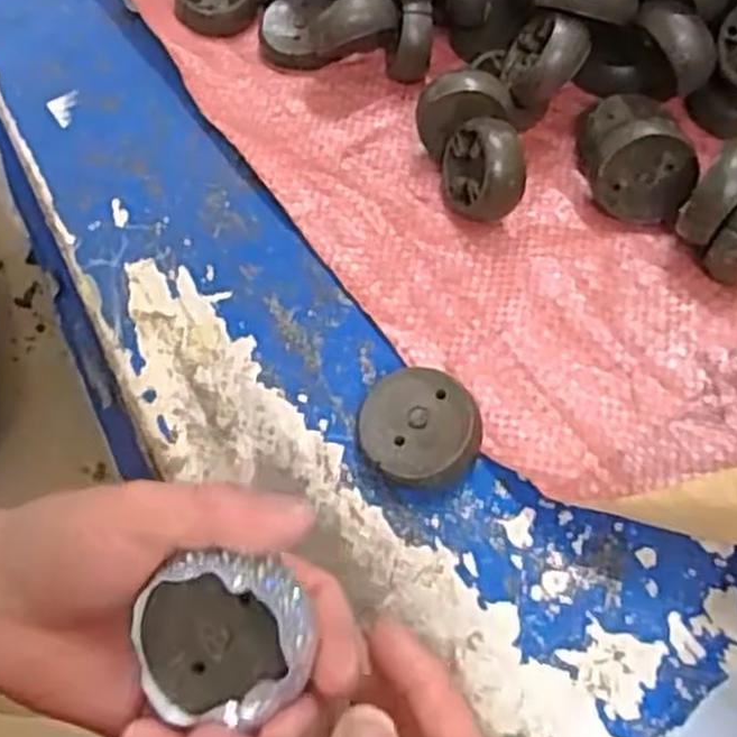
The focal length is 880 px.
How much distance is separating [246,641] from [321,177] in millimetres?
270

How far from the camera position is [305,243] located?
17.90 inches

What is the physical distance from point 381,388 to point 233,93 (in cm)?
22.5

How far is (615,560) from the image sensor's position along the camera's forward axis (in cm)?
37.2

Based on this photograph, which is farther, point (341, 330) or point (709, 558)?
point (341, 330)

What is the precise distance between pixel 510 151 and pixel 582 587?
0.650 feet

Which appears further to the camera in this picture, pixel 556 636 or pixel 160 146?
pixel 160 146

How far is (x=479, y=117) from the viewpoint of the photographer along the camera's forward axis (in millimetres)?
435

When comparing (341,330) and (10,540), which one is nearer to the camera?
(10,540)

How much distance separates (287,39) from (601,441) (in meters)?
0.296

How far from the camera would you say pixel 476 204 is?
44.1 cm

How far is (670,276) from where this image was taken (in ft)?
1.431

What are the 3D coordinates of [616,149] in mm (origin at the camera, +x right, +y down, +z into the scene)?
(119, -107, 422)

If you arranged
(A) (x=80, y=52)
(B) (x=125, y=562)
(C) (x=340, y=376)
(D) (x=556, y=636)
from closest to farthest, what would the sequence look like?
(B) (x=125, y=562), (D) (x=556, y=636), (C) (x=340, y=376), (A) (x=80, y=52)

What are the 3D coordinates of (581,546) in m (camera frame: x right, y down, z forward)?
(0.086, 0.070, 0.375)

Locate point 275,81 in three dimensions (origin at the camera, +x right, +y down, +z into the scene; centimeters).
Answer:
(-5.7, -17.5, 51.3)

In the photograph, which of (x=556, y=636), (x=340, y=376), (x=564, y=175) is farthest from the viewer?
(x=564, y=175)

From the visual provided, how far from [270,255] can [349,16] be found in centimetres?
14.0

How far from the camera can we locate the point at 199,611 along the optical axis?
277 mm

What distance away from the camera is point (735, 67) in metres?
0.447

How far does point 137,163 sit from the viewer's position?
1.607 ft

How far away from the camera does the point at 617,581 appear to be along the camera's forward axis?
1.207ft
